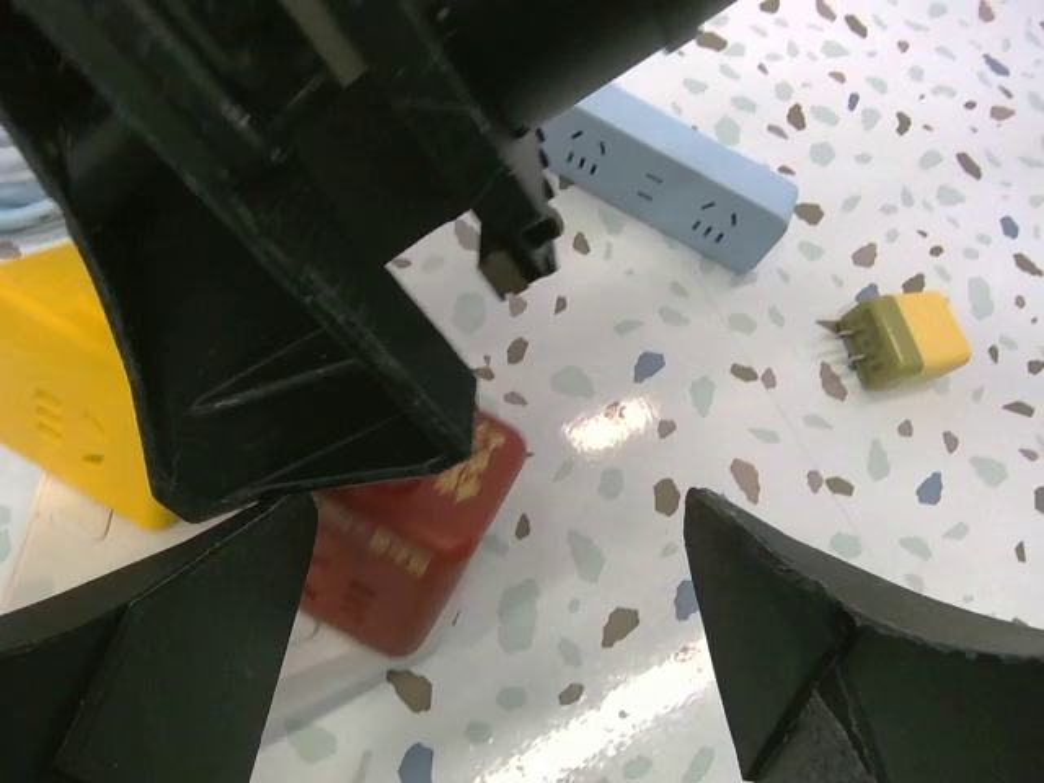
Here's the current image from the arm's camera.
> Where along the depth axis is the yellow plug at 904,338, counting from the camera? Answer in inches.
11.5 in, roughly.
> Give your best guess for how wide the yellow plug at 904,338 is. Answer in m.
That'd be about 0.051 m.
